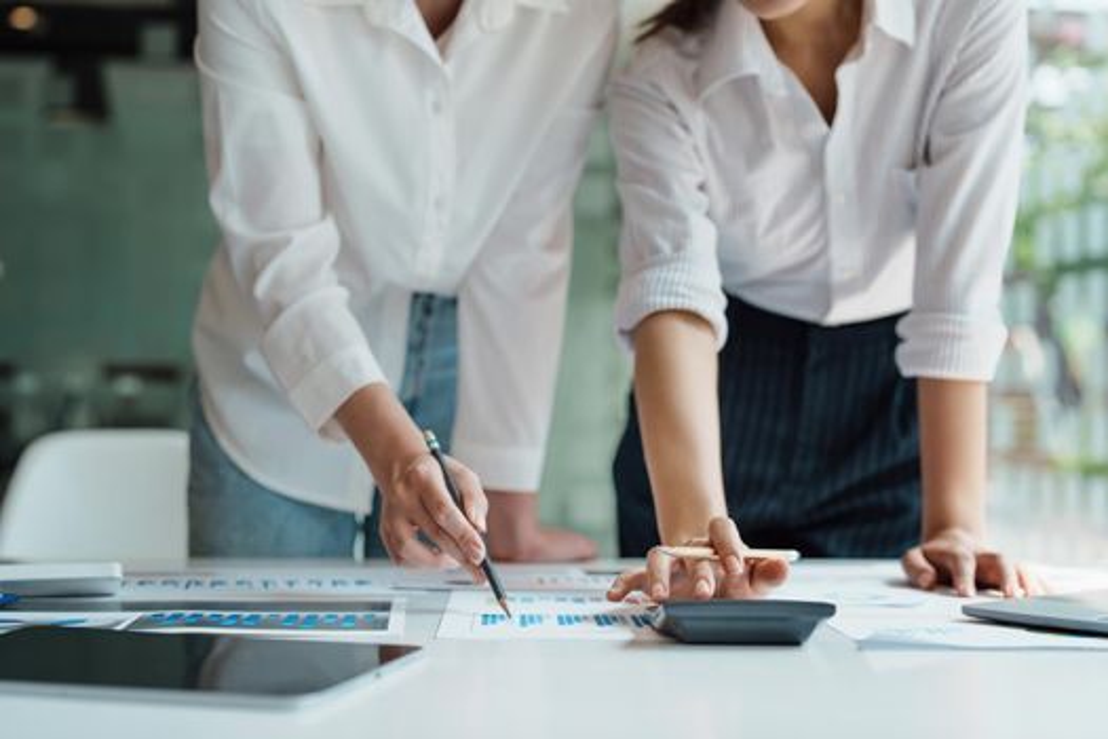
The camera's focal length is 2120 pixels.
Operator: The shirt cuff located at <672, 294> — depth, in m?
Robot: 2.078 m.
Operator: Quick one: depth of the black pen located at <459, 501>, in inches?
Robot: 71.1 in.
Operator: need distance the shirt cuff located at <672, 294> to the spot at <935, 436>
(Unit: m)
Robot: 0.298 m.
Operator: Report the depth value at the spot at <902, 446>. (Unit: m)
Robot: 2.304 m.
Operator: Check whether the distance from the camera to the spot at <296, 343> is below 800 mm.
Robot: Nope.
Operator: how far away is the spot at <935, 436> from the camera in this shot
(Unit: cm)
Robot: 210.4 cm.
